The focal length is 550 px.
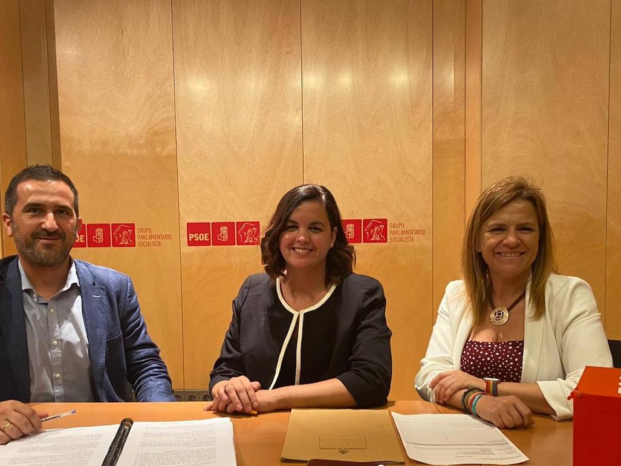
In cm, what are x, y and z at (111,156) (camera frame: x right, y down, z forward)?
(-144, -56, 391)

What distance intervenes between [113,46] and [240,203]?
143 centimetres

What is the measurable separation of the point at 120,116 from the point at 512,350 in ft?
10.1

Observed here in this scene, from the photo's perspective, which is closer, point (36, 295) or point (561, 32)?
point (36, 295)

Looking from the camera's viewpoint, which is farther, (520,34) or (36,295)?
(520,34)

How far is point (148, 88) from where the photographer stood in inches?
153

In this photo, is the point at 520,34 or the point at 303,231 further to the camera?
the point at 520,34

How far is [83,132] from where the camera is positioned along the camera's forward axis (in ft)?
12.7

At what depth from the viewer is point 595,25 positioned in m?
3.43

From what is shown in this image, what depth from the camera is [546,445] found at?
1.43 metres

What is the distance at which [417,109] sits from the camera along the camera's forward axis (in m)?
3.95

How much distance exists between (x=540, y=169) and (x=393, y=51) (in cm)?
129

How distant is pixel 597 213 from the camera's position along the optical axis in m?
3.54

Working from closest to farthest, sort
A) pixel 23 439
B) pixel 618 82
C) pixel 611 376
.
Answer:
pixel 611 376
pixel 23 439
pixel 618 82

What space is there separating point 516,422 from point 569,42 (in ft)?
9.08

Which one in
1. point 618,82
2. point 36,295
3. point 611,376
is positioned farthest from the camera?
point 618,82

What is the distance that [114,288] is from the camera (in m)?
2.16

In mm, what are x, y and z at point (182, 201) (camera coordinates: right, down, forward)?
(-935, -232, 3956)

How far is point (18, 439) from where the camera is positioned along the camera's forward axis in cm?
143

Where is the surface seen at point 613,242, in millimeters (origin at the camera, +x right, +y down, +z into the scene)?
(1896, 62, 3531)

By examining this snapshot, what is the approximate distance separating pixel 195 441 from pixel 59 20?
3.48 m

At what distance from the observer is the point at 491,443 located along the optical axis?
1.42 m

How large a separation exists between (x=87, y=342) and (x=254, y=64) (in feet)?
8.20
